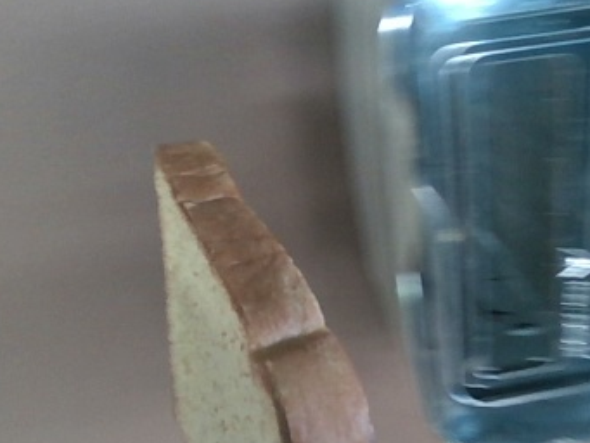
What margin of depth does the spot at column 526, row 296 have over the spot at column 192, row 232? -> 0.106 metres
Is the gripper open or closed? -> I can't tell, because no gripper fingers are clearly visible in the photo.
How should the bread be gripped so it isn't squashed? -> Gently, with light pressure
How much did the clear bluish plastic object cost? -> Can't tell from the photo
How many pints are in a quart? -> Two pints
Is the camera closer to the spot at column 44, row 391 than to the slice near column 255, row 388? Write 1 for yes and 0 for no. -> 0
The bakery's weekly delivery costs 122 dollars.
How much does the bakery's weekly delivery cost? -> The weekly delivery costs 122 dollars.
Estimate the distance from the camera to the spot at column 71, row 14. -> 0.406 metres
